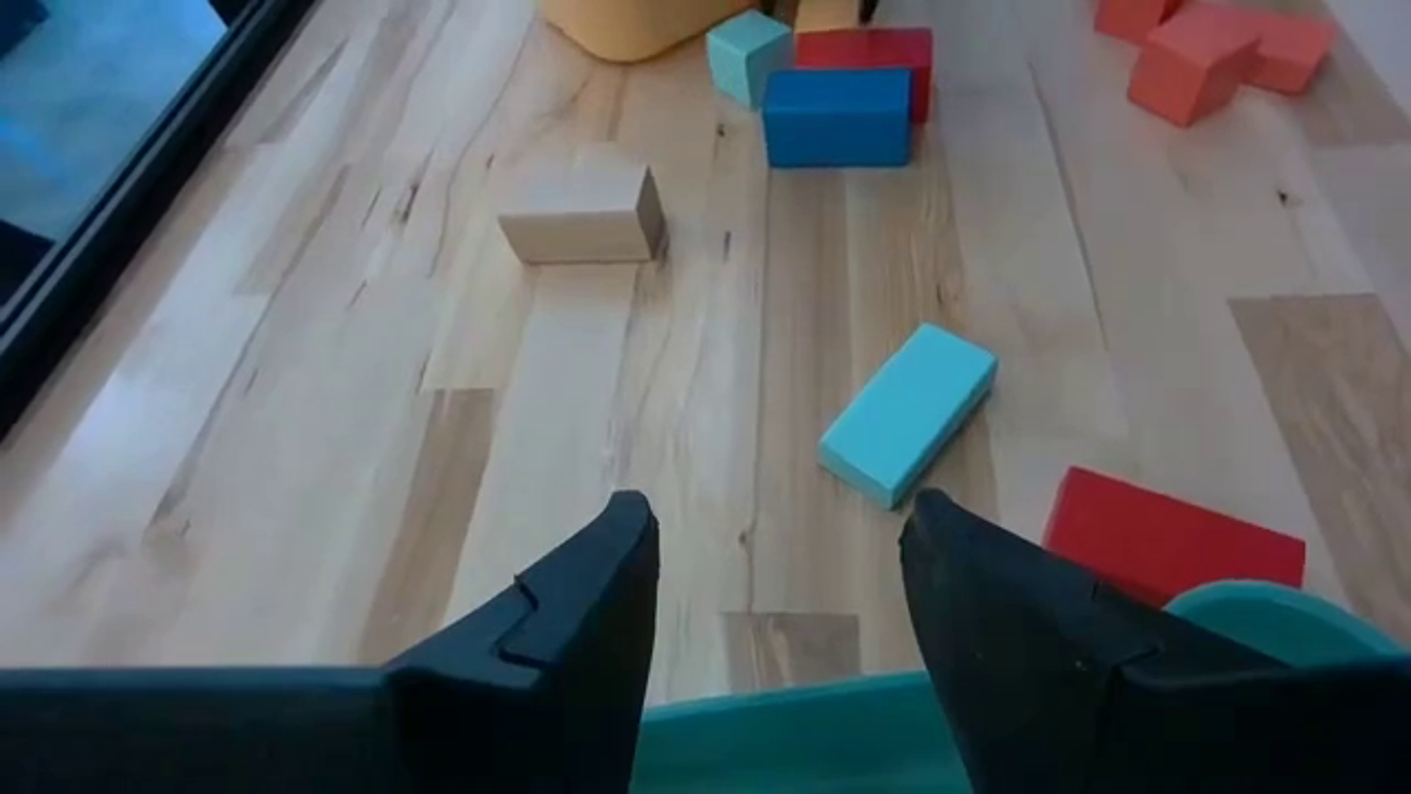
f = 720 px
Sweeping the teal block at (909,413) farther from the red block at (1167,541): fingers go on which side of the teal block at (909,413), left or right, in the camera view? Right.
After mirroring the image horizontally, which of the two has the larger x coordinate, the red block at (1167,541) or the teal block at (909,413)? The teal block.
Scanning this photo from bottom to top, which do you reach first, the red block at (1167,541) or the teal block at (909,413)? The red block.
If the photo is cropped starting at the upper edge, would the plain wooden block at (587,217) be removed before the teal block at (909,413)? Yes.
